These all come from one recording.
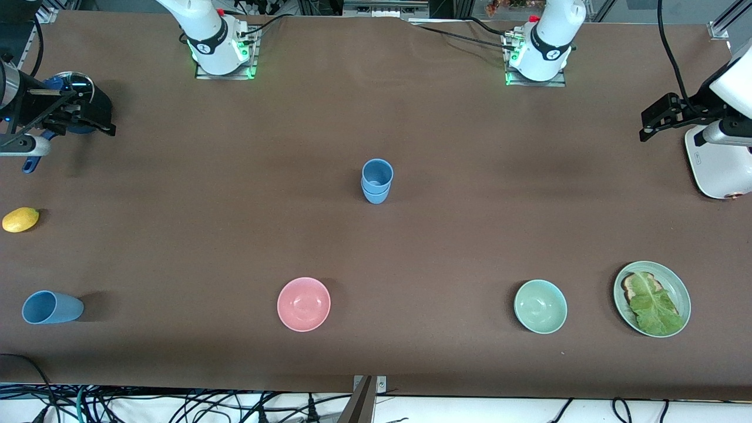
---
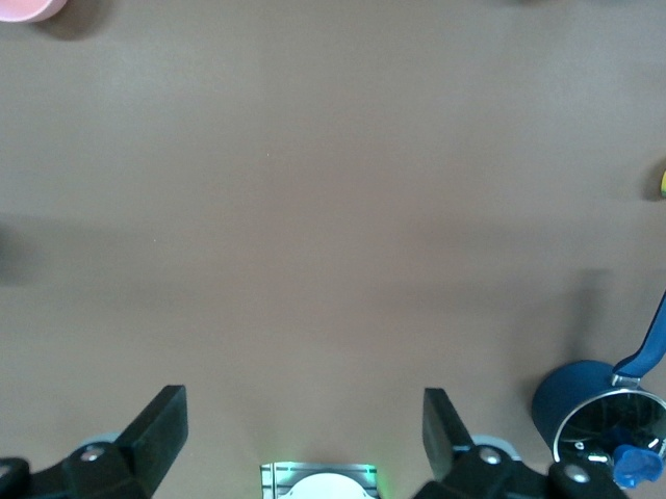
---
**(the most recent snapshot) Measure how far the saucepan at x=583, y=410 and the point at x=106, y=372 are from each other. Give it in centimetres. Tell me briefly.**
I'd say 70.8 centimetres.

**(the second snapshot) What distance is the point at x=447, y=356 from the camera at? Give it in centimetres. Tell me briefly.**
The depth is 61.5 centimetres.

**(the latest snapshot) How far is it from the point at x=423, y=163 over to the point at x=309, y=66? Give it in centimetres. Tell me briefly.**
It comes to 19.0 centimetres.

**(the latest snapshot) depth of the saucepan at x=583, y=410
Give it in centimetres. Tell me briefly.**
Estimated at 55.1 centimetres.

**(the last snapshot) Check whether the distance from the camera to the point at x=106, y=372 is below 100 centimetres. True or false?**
True

